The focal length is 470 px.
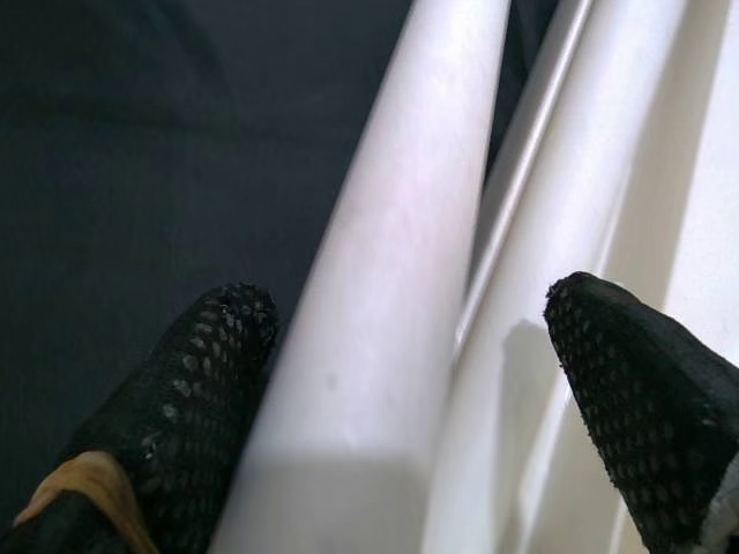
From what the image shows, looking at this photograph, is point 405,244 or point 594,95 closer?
point 405,244

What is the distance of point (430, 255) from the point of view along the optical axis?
93 millimetres

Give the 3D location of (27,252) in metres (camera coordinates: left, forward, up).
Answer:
(0.098, 0.132, 0.005)

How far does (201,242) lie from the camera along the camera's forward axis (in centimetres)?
14.1

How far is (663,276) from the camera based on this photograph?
0.451 feet

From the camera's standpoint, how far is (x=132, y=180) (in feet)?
0.467

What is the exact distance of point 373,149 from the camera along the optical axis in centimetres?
11.1

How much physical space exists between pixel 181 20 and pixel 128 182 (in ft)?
0.201

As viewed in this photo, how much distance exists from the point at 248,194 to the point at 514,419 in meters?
0.101

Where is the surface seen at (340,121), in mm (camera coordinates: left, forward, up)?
(11, 160, 51)

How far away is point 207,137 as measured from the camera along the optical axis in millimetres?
150

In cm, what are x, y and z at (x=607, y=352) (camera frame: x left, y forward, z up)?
(-3.9, 7.7, -1.4)

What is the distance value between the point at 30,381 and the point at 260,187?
8.3cm

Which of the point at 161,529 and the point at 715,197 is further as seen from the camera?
the point at 715,197

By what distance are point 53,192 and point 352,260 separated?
0.104m

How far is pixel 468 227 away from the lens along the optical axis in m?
0.106

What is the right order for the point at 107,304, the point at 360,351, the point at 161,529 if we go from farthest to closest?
the point at 107,304, the point at 360,351, the point at 161,529

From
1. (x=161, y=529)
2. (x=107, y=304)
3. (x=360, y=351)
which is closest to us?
(x=161, y=529)

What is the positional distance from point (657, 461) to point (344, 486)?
0.147ft

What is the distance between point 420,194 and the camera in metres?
0.101

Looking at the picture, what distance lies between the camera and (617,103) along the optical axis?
0.470 ft

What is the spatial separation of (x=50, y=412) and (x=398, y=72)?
0.130 metres
